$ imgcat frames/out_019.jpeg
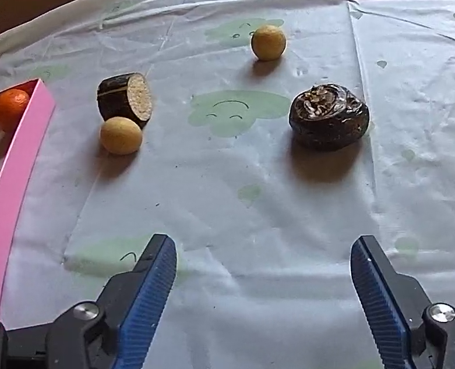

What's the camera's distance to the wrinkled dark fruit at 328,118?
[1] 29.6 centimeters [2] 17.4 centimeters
2
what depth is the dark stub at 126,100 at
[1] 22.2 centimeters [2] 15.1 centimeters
1
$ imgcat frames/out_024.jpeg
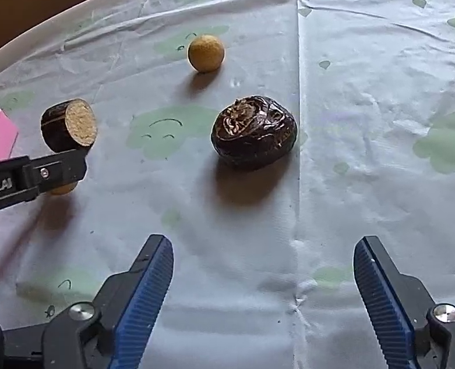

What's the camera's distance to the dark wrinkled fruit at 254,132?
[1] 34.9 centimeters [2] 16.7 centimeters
2
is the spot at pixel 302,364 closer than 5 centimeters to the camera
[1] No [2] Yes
1
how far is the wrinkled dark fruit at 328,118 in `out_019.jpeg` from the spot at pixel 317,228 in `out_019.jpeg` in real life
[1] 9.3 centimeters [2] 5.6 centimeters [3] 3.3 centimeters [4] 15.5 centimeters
2
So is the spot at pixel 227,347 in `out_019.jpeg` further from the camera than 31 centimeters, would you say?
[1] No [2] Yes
1
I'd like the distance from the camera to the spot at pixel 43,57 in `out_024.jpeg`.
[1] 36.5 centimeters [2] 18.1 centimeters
1
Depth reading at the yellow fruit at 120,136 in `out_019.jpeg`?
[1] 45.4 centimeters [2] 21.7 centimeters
2
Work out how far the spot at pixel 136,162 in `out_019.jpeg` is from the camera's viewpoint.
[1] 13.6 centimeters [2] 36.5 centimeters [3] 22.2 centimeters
3
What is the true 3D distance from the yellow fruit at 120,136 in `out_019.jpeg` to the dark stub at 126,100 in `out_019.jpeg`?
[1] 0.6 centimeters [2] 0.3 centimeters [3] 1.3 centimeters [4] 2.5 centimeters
4
